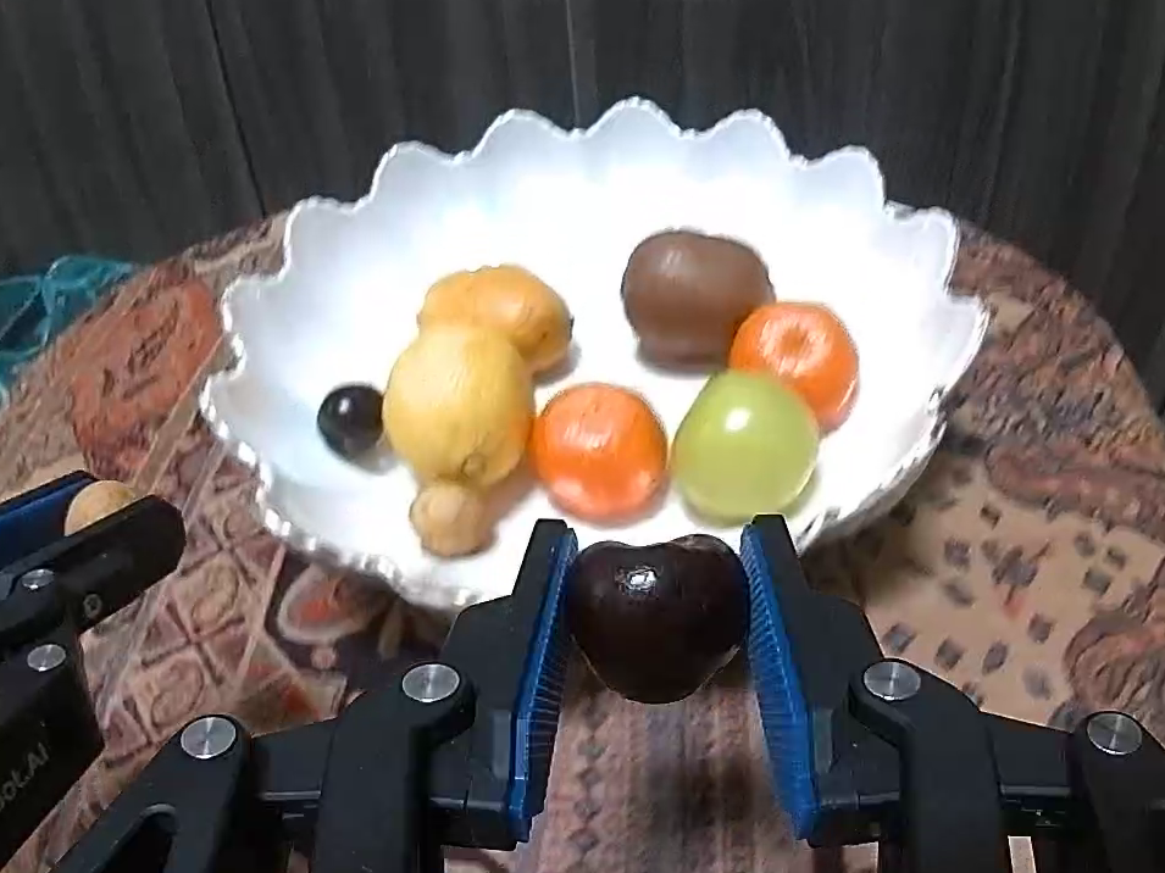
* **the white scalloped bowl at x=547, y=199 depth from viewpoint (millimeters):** 379
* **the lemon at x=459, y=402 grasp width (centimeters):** 5.0
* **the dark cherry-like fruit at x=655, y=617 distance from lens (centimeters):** 10.2
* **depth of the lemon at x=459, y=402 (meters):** 0.234
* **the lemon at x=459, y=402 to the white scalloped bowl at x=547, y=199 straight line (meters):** 0.172
